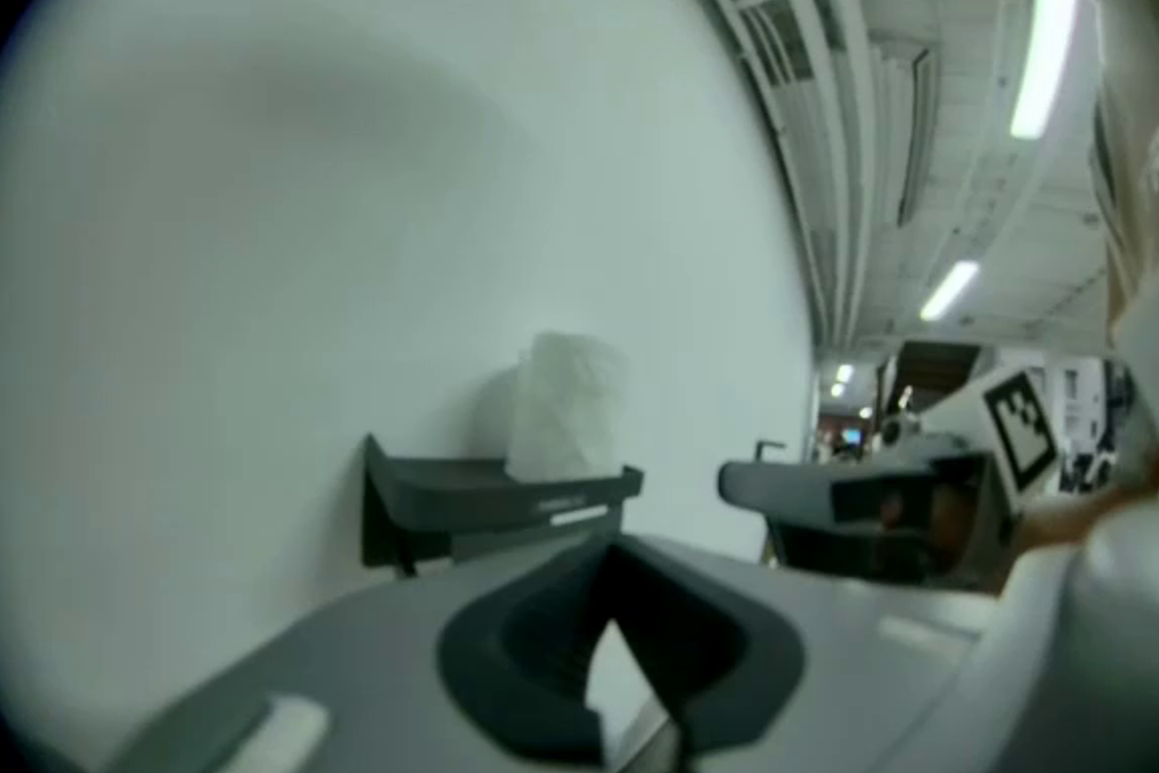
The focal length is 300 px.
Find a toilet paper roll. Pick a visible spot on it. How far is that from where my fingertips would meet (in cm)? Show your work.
Where the fingertips would meet: at (627, 522), depth: about 11.0 cm
Toilet paper roll: at (572, 382), depth: about 18.7 cm
Forward = object depth - fingertip depth = 18.7 - 11.0 = 7.7 cm
Right of the fingertips: about -2.9 cm
Down from the fingertips: about -5.3 cm
Distance = sqrt(forward^2 + right^2 + down^2) = sqrt(7.7^2 + (-2.9)^2 + (-5.3)^2) = 9.8 cm
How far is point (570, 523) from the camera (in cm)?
17.6
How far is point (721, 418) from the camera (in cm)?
68.1
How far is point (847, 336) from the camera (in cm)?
324.1
